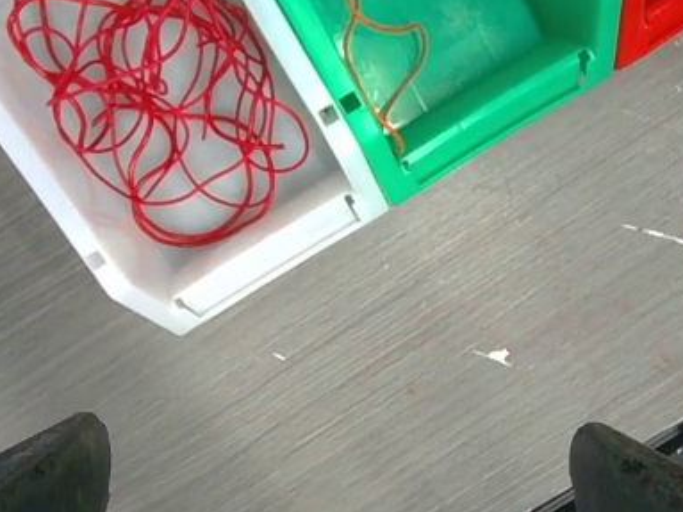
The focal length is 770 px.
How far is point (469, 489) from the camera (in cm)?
45.9
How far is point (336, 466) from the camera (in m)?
0.45
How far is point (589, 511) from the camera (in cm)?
13.5
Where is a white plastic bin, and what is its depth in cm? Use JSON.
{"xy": [173, 284], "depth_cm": 36.9}
